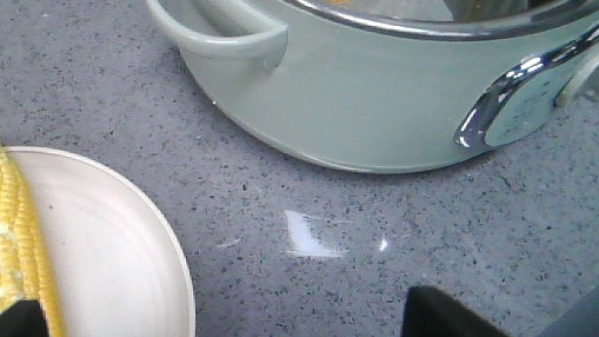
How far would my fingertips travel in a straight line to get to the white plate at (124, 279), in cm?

20 cm from the fingertips.

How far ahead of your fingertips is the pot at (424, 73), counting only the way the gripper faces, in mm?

Roughly 149 mm ahead of the tips.

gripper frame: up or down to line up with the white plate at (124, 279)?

The gripper should go down.

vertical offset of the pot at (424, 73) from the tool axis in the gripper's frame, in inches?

Shift 1 in up.

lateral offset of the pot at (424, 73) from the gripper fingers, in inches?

About 3 in right, I think.

